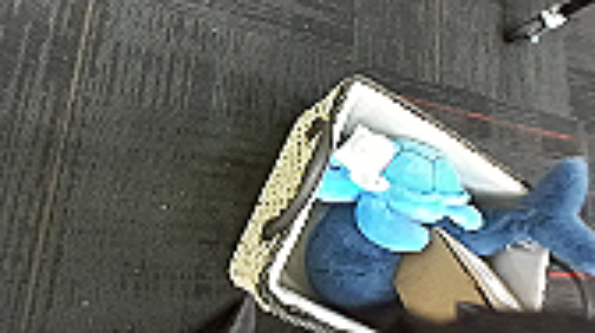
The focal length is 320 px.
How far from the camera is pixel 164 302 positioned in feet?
1.40

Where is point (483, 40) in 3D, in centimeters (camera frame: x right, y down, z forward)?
(43.4, -30.8, 72.1)

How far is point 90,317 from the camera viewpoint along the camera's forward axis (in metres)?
0.40

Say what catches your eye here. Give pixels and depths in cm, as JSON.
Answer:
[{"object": "basket", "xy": [274, 196], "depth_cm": 42.0}, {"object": "blue plush toy", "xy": [409, 185], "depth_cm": 38.5}]

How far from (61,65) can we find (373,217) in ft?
1.50

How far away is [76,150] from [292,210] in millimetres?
313

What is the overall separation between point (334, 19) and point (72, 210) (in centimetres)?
52.6

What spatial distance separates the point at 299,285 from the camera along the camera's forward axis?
0.47m

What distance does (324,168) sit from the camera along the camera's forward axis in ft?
0.97

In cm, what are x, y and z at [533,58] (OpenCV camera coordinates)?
(58.7, -28.7, 77.2)

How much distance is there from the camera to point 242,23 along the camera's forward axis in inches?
20.63

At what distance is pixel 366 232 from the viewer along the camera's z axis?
39.4cm

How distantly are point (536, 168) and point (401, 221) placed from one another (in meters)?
0.55

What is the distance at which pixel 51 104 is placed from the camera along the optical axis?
0.41m

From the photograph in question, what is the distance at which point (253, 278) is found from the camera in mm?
346
